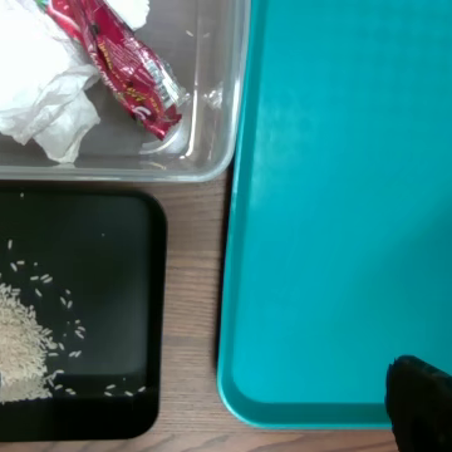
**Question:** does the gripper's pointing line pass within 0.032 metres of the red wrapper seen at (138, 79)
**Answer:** Nope

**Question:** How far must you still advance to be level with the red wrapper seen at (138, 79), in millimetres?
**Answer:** Looks like 211 millimetres.

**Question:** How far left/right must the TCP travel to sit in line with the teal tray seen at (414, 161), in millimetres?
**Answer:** Estimate: 179 millimetres right.

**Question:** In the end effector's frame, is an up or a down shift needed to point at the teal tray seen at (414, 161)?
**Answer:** Shift down.

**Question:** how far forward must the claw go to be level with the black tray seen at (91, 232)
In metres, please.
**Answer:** Still 0.207 metres.

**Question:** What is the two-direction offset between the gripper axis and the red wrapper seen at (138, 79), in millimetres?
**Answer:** It's 36 millimetres left and 42 millimetres up.

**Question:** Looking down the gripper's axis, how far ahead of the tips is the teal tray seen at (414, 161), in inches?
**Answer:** Looks like 9.8 inches.

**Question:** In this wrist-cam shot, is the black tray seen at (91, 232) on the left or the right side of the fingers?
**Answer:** Pretty sure it's left.

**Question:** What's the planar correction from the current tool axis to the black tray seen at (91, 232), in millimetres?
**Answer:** You'd move 79 millimetres left and 69 millimetres down.

